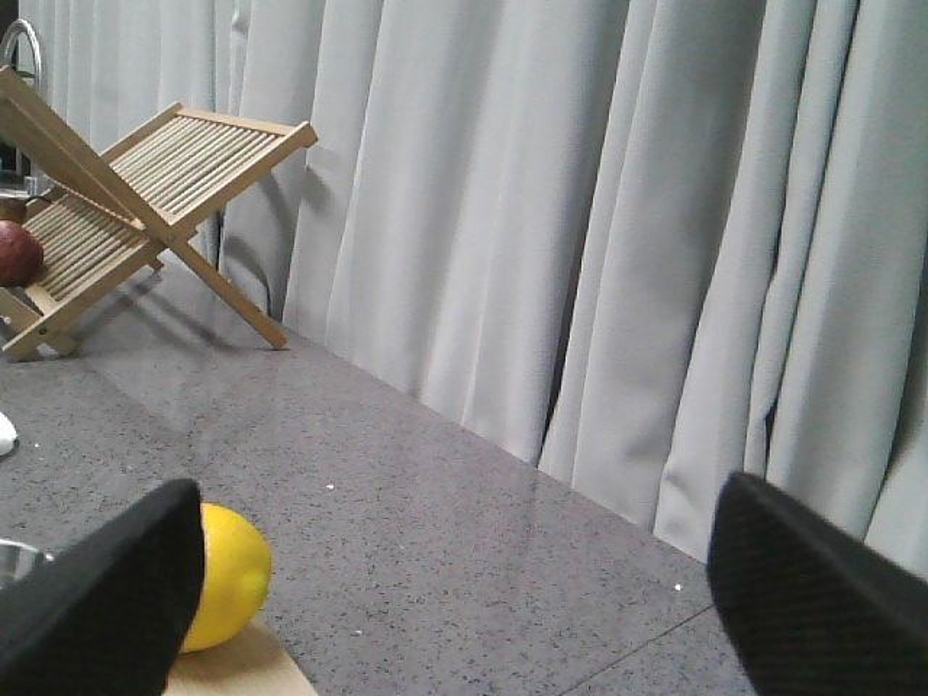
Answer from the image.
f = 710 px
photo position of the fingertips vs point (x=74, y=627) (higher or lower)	higher
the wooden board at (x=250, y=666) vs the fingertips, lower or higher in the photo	lower
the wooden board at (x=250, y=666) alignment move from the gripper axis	0.100 metres to the left; 0.190 metres down
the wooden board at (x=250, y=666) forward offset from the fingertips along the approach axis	0.159 metres
